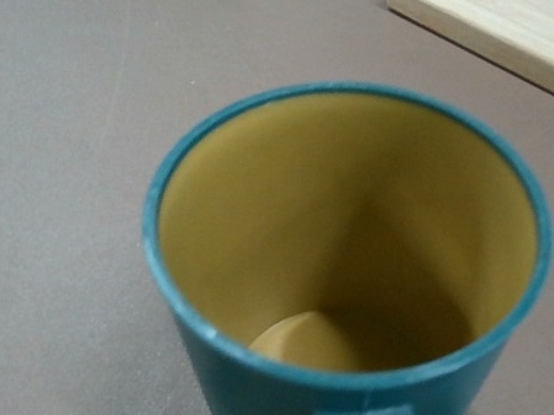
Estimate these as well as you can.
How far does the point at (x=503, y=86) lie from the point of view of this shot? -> 12.3 inches.
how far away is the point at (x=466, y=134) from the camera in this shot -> 5.2 inches.
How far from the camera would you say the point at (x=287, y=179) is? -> 6.2 inches.
